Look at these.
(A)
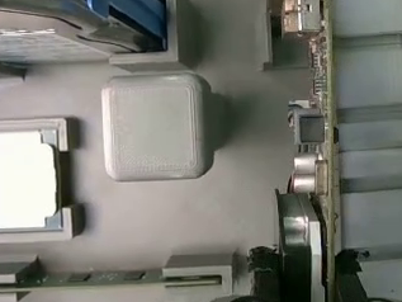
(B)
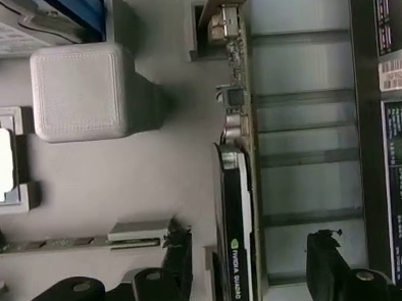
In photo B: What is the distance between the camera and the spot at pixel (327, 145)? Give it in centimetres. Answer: about 26.3 centimeters
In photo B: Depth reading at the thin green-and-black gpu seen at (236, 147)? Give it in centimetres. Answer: about 18.9 centimeters
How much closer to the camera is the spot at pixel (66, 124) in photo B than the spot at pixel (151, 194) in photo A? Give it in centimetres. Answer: 16.7 centimeters
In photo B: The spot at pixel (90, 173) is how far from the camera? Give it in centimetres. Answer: about 26.4 centimeters
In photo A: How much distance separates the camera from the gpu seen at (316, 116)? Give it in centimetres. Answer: about 15.1 centimeters
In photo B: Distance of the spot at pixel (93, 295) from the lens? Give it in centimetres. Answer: about 9.8 centimeters
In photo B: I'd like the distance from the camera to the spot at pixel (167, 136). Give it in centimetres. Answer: about 26.2 centimeters
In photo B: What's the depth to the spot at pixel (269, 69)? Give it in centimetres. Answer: about 26.0 centimeters
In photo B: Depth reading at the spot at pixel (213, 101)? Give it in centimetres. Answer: about 25.9 centimeters
